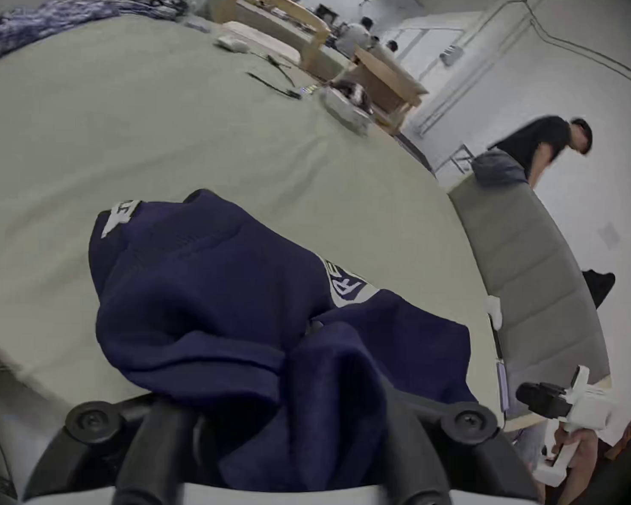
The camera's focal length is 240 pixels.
> Which is farther away in this picture, the spot at [355, 68] or the spot at [224, 182]?
the spot at [355, 68]
> Which is farther away in this picture, the spot at [301, 175] or the spot at [79, 183]?
the spot at [301, 175]
> Which is farther away in this picture, the spot at [89, 336] or the spot at [384, 63]?
the spot at [384, 63]
> Calculate the distance from the spot at [384, 63] to the spot at [79, 183]. No need to be exact.
60 inches
> What distance is the spot at [446, 310] from the camera at? No need to be exact.
20 inches
> How far from the spot at [446, 310] is the spot at [89, 336]? No need to be exact.
23 inches
